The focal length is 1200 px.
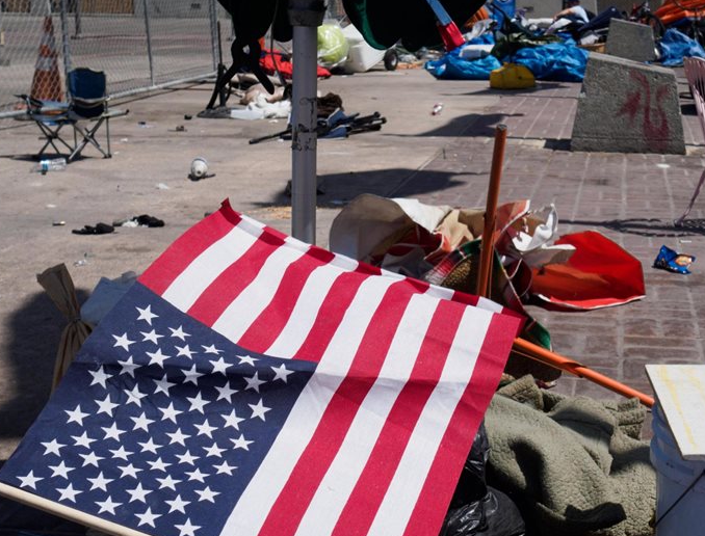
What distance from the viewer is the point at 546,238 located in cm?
649

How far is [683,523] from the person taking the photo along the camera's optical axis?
10.2 feet

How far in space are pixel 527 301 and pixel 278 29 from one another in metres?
2.33

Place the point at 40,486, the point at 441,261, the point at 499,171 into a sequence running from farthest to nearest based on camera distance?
the point at 441,261 → the point at 499,171 → the point at 40,486

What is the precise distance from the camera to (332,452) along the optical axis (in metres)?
2.91

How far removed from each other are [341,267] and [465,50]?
18753 millimetres

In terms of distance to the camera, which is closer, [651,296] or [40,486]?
[40,486]

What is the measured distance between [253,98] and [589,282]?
9207 millimetres

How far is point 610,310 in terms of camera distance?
6.35 meters

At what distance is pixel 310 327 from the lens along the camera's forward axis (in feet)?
10.3

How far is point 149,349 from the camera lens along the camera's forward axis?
3046mm

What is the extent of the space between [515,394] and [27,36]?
1689 cm

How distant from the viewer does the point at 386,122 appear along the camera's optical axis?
47.7ft

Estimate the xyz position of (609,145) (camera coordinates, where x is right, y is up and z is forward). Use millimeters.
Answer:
(2607, 1242, 12056)

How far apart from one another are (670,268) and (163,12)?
15.1 metres

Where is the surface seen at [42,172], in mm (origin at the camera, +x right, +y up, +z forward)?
(-2672, 821, 10705)

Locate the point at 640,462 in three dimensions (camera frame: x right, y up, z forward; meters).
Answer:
(1.00, -0.68, 4.11)

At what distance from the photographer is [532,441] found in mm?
3856

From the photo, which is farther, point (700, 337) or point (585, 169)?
point (585, 169)

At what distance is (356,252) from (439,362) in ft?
9.77

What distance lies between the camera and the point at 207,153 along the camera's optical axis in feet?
39.3

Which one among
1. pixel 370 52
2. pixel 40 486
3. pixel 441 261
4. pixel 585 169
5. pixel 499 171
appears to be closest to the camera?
pixel 40 486

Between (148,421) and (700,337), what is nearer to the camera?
(148,421)
